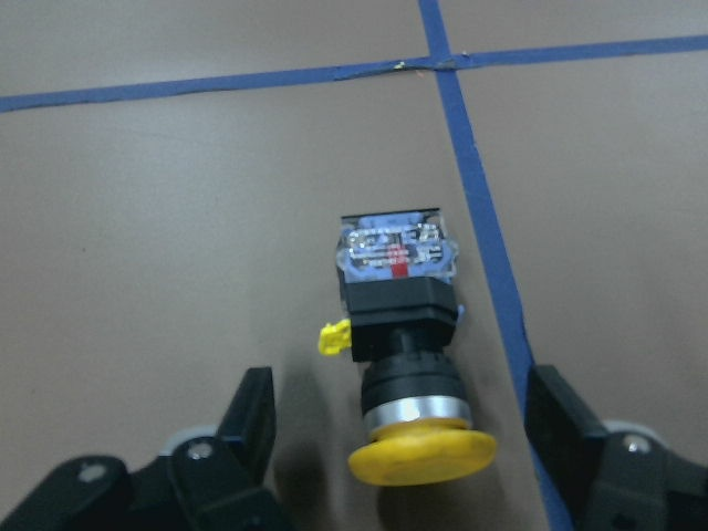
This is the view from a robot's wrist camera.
Q: Of the point at (472, 102) and the point at (181, 230), which sits deeper in the scene?
A: The point at (472, 102)
Q: Of the point at (155, 220) and the point at (270, 106), which sits deeper in the scene?
A: The point at (270, 106)
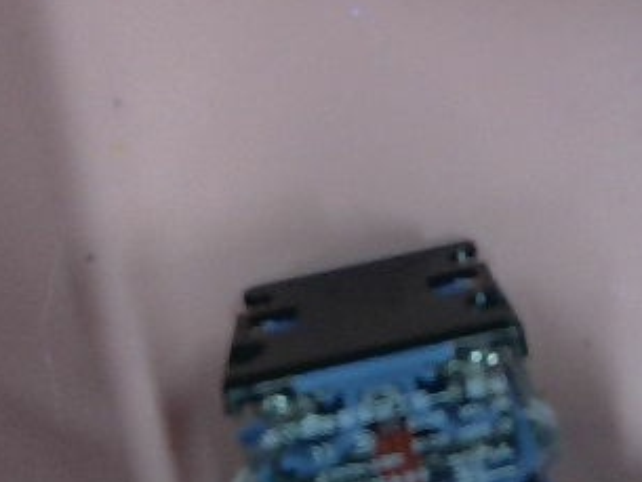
Q: Of the point at (497, 386) and the point at (133, 316), which sits deeper in the scene?
A: The point at (133, 316)
Q: Of the point at (110, 352) and the point at (485, 375), which sits deeper in the scene?
A: The point at (110, 352)
